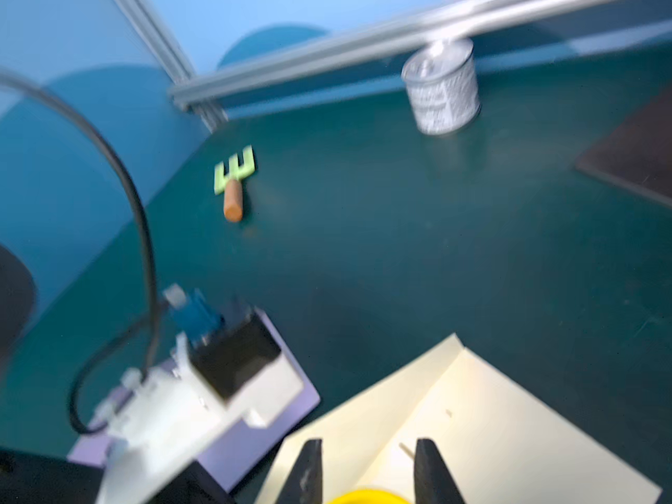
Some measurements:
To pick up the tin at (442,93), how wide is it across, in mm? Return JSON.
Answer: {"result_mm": 78}
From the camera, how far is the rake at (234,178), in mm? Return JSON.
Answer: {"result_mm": 558}
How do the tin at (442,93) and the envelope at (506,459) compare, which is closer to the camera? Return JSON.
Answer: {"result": "envelope"}
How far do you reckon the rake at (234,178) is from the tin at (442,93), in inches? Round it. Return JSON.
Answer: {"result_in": 13}
